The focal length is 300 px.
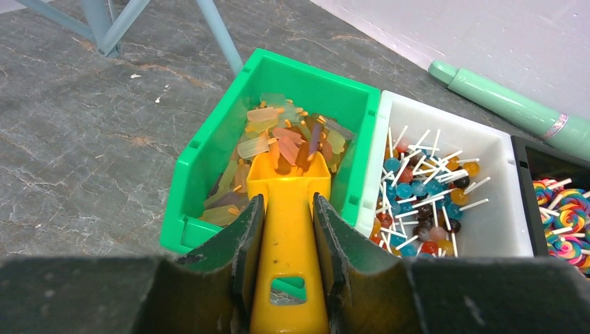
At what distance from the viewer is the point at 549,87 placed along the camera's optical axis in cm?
38.3

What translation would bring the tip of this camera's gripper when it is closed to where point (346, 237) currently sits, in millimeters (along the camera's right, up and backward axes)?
(18, -5, 56)

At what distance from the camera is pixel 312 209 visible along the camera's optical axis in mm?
141

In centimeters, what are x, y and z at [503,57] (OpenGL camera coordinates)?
(28.0, 14.8, -39.8)

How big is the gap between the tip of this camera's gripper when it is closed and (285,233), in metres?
0.033

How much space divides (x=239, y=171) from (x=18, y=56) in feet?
0.944

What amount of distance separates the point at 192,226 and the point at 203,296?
0.163 m

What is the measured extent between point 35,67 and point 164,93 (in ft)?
0.449

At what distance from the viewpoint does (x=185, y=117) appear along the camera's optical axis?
315 mm

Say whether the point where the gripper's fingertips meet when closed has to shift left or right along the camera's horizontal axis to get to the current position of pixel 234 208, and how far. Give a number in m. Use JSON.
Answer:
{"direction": "left", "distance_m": 0.046}

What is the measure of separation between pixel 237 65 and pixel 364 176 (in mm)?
166

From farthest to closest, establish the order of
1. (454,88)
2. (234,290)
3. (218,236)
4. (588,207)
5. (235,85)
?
1. (454,88)
2. (588,207)
3. (235,85)
4. (218,236)
5. (234,290)

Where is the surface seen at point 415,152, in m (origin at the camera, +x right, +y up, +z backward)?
(0.111, 0.015, -0.273)

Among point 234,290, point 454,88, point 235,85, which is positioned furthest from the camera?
point 454,88

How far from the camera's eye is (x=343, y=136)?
287mm

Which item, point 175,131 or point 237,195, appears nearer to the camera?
point 237,195

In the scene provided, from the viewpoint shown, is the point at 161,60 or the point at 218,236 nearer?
the point at 218,236

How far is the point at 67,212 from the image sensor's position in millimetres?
238

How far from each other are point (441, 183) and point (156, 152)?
0.888 ft

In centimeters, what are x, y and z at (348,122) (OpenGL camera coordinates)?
(5.2, 4.3, -28.8)

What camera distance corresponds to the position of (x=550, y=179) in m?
0.276

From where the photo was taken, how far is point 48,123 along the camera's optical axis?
0.927 feet

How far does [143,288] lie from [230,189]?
217mm

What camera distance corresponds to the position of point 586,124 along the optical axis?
1.193ft

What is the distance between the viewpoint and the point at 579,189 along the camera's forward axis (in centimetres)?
26.9

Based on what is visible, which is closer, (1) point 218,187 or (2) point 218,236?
(2) point 218,236

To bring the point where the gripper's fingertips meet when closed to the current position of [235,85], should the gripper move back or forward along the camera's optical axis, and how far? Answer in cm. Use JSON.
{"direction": "forward", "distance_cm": 9.1}
